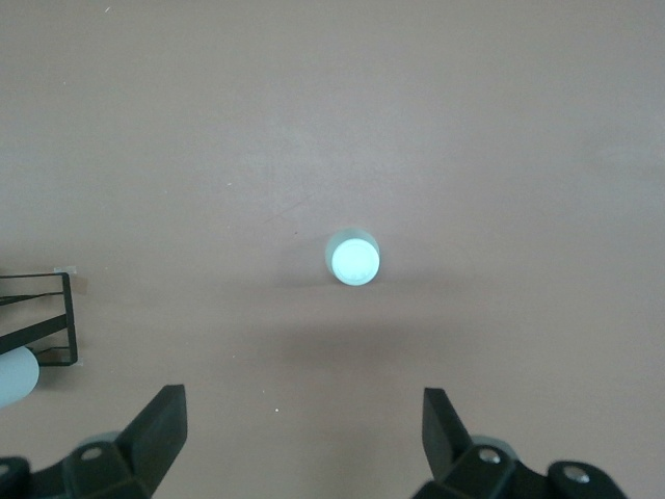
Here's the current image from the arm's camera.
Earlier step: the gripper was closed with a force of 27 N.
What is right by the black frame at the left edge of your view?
A pale blue rounded object
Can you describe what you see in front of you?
I'm looking at a plain grey-beige surface with a small, pale blue-green round object standing near the middle. At the left edge there is a black open frame with a pale blue rounded object by it, partly out of view. My dark gripper fingers reach in from the bottom.
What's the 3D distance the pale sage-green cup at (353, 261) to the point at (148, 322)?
31.2 centimetres
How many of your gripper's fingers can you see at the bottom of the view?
I can see two gripper fingers.
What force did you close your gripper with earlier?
27 N
